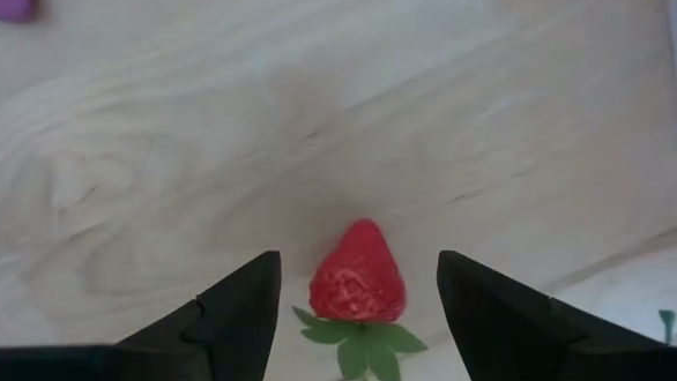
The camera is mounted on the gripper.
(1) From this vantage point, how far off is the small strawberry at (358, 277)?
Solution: about 4 inches
